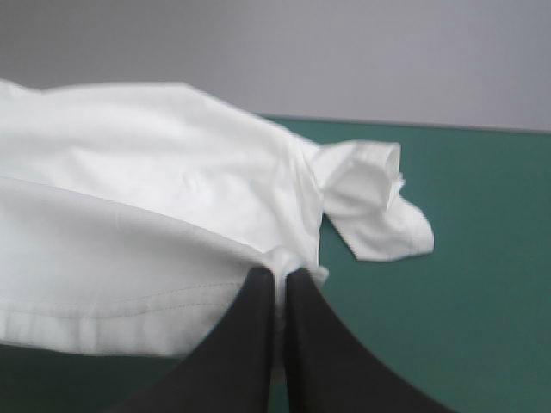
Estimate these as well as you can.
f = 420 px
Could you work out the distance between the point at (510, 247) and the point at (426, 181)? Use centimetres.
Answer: 8.6
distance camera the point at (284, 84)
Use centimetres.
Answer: 45.0
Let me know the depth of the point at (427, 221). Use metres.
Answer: 0.368
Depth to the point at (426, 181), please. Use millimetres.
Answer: 390
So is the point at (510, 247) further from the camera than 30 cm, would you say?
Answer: yes
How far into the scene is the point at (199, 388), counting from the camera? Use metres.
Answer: 0.065
